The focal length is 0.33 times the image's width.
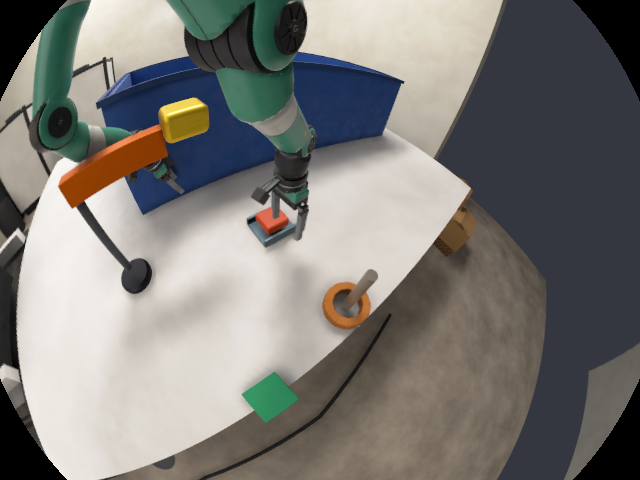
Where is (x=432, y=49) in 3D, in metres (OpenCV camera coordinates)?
(1.099, -1.861, 1.232)

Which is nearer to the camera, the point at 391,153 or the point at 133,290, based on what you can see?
the point at 133,290

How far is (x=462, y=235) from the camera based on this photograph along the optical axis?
154.1cm

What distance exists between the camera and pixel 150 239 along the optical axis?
1.679ft

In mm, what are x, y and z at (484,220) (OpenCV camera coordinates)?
(2437, -289, 2441)

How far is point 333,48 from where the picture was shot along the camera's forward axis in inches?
77.15

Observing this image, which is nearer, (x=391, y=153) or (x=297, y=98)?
(x=297, y=98)

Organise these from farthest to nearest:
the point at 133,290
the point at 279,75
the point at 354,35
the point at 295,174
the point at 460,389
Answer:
the point at 354,35, the point at 460,389, the point at 133,290, the point at 295,174, the point at 279,75

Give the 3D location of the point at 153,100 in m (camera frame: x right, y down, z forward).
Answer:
(-0.449, -0.376, 0.349)

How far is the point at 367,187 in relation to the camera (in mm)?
857

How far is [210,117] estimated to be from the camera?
1.710 feet

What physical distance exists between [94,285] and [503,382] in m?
2.681

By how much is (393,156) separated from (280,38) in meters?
1.176

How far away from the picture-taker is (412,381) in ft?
3.499

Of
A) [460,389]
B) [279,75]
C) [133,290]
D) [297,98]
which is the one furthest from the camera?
[460,389]

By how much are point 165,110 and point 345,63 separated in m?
1.446

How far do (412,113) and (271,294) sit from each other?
7.475ft

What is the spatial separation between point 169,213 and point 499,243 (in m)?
3.443

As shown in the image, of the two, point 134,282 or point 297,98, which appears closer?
point 134,282

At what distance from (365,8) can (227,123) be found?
8.410 feet

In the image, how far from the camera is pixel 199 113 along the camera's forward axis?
10.84 inches

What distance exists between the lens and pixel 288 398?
339mm

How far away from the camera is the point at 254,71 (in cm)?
12.2
